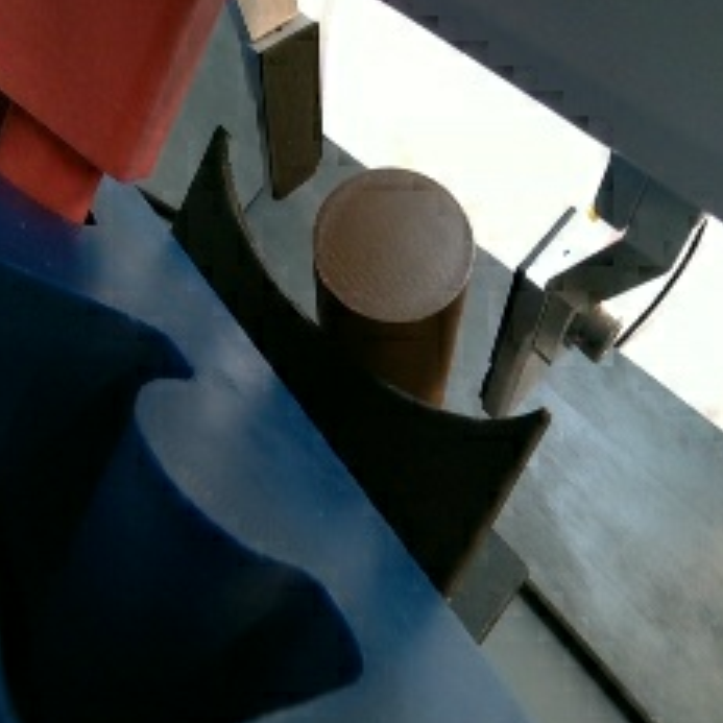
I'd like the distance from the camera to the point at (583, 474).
13.5 inches
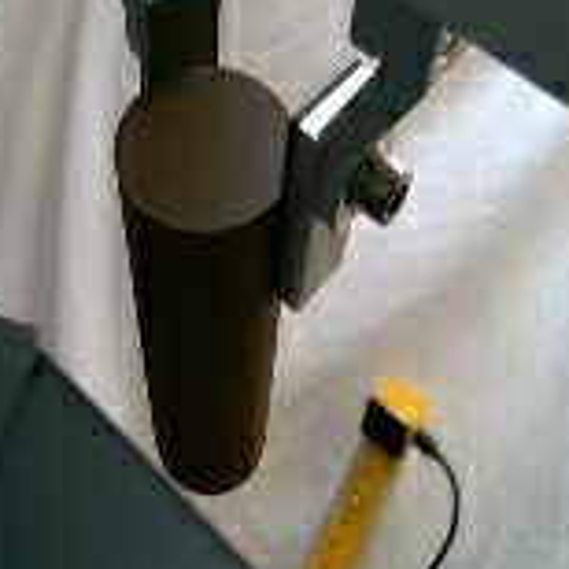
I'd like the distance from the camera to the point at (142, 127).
5.2 inches
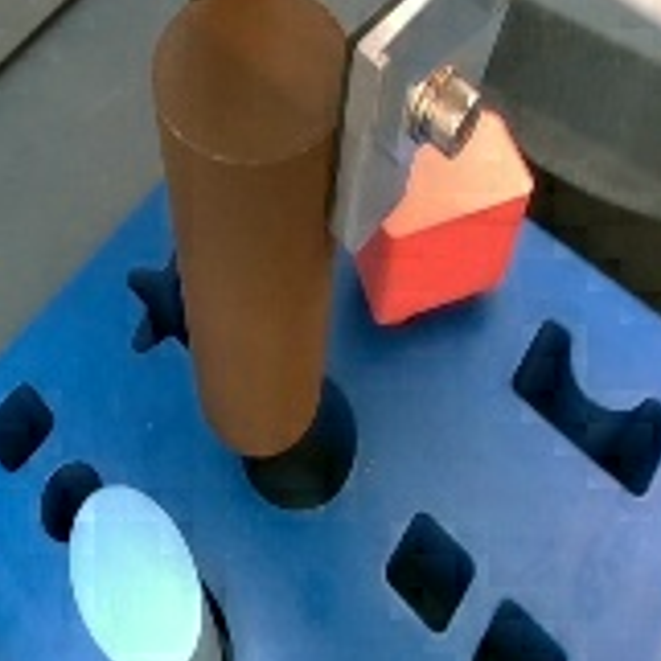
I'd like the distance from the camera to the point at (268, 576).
8.5 inches
